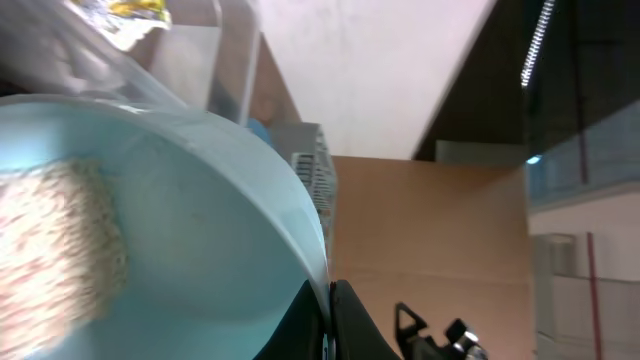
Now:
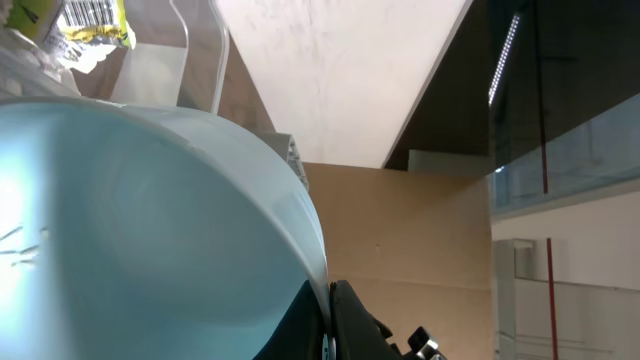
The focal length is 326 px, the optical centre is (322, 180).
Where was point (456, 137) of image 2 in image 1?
[488, 125]
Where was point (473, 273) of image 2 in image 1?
[508, 267]
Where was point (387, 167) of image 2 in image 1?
[416, 158]
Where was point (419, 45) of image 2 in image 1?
[451, 25]
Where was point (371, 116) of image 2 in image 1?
[399, 104]
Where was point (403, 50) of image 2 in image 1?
[434, 31]
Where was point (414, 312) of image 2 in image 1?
[448, 304]
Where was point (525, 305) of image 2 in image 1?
[564, 303]
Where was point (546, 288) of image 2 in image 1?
[587, 286]
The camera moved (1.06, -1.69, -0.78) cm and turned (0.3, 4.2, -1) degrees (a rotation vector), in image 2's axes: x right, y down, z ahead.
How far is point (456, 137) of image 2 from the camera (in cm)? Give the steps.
Same point in image 1: (488, 125)
Lens distortion: small
With the camera's turn undone = (488, 125) rotated by (-0.3, -4.2, 1) degrees = (460, 131)
Parallax in y = 131 - 137 = -6 px, too small to triangulate
Depth by eye ≈ 102.0 cm
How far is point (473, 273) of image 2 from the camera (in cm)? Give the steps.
Same point in image 1: (508, 267)
Lens distortion: small
With the camera's turn undone = (508, 267) rotated by (-0.3, -4.2, 1) degrees = (476, 268)
Parallax in y = 268 - 273 = -5 px, too small to triangulate
Depth by eye ≈ 112.6 cm
